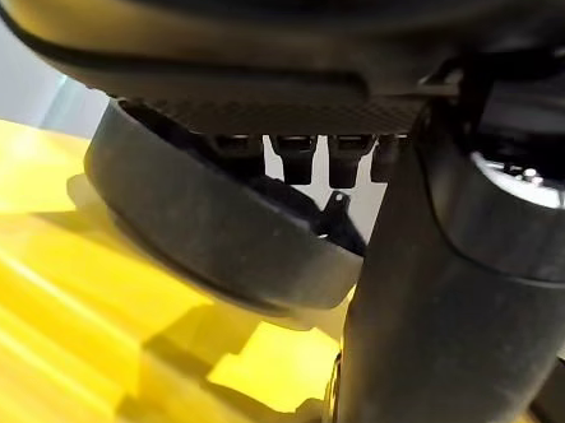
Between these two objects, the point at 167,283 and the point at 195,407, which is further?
the point at 167,283

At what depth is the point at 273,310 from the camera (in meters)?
0.155

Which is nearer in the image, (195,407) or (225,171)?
(195,407)

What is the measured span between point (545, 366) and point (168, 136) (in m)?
0.138

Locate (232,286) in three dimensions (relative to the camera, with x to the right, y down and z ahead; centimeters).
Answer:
(-1.8, 2.8, 14.8)

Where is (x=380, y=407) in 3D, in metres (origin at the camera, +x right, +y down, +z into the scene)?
(0.017, 0.034, 0.067)

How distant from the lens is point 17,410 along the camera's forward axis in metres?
0.089

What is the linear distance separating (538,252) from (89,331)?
8.9cm

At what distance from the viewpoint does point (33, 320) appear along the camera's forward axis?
91mm

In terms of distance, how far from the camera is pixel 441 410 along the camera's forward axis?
6.1cm

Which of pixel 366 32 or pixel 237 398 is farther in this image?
pixel 237 398

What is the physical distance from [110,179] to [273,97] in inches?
4.30

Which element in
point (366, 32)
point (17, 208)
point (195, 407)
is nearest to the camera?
point (366, 32)

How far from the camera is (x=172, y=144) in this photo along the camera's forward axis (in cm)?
14.9

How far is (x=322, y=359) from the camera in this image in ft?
0.445

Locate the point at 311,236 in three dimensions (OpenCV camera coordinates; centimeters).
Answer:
(1.1, 0.9, 14.5)

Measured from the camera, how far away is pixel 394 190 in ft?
0.203

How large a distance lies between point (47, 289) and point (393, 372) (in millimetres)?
76

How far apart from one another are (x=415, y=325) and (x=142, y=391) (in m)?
0.061

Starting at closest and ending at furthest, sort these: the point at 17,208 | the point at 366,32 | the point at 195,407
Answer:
1. the point at 366,32
2. the point at 195,407
3. the point at 17,208

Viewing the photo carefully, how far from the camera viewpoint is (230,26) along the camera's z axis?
0.156 ft

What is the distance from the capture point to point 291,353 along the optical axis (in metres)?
0.126

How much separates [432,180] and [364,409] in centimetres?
4.4
